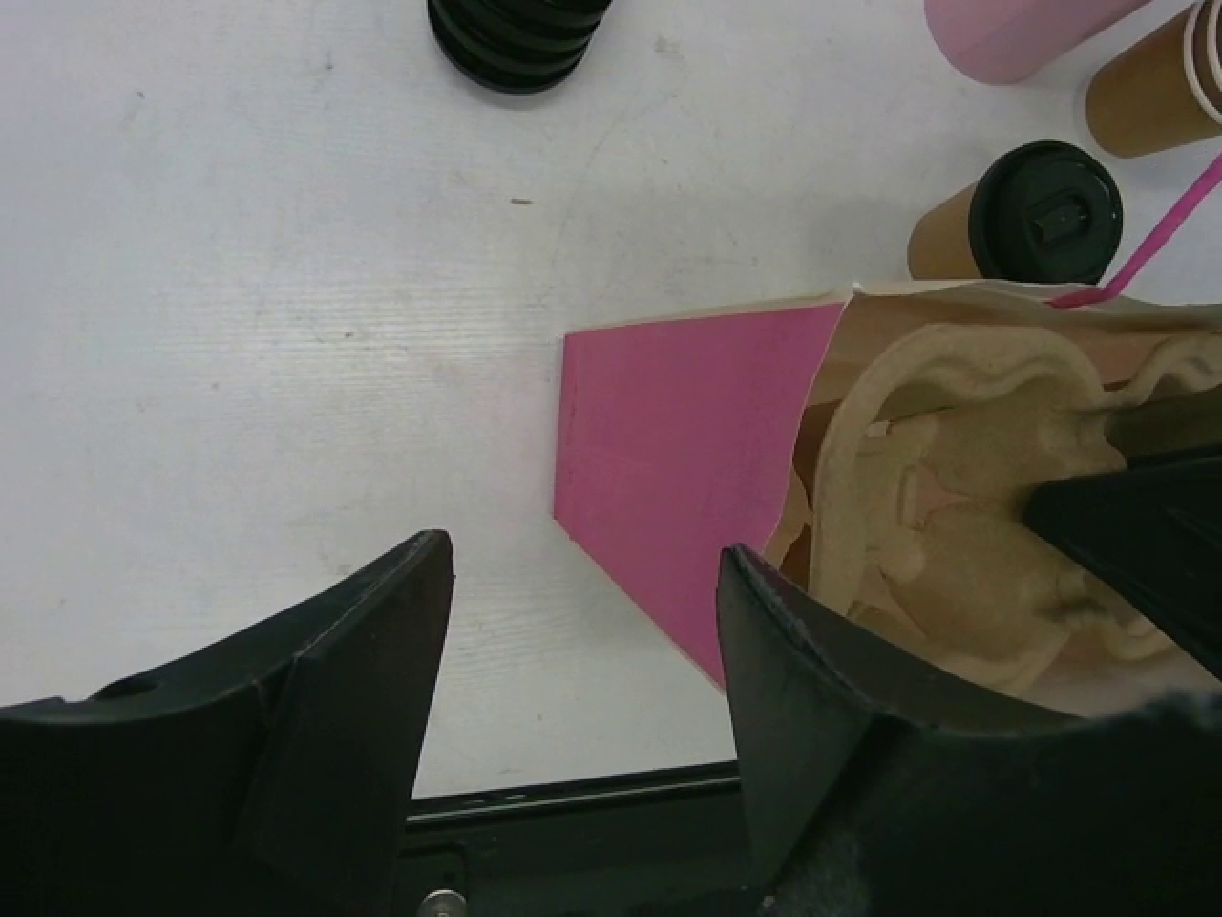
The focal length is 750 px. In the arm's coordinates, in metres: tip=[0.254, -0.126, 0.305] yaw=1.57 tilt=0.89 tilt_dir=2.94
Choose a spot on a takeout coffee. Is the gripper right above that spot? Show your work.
Takeout coffee: at (1041, 207)
Going straight down, the gripper lands at: (481, 485)
Gap right in the picture ≈ 0.281 m
Gap up in the picture ≈ 0.150 m
Picture right, in the arm's axes = (cos(yaw), sin(yaw)) = (cos(1.57), sin(1.57)) = (0.001, 1.000)
Picture up, in the arm's axes = (-sin(yaw), cos(yaw)) = (-1.000, 0.001)
Move = gap right * picture right + gap up * picture up = 0.281 * (0.001, 1.000) + 0.150 * (-1.000, 0.001) = (-0.150, 0.281) m
New position = tip + move = (0.254, -0.126) + (-0.150, 0.281) = (0.104, 0.155) m
Length of the move = sqrt((-0.150)^2 + 0.281^2) = 0.319 m
Lined up (within 0.02 m)? 0.319 >= 0.02, so no
